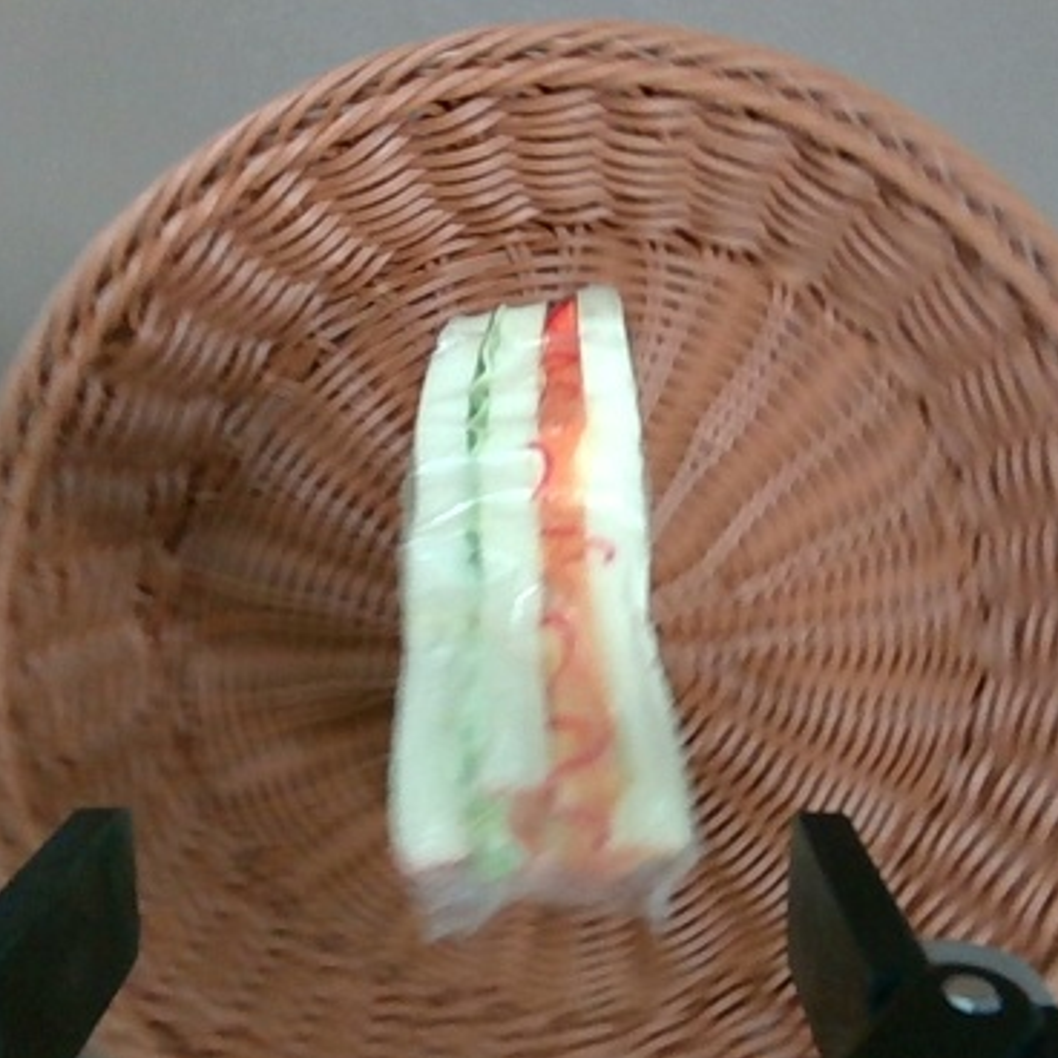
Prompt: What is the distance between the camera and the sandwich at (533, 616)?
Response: About 20.7 cm

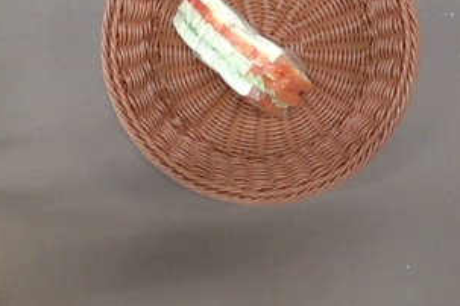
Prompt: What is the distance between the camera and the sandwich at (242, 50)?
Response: About 49.2 cm

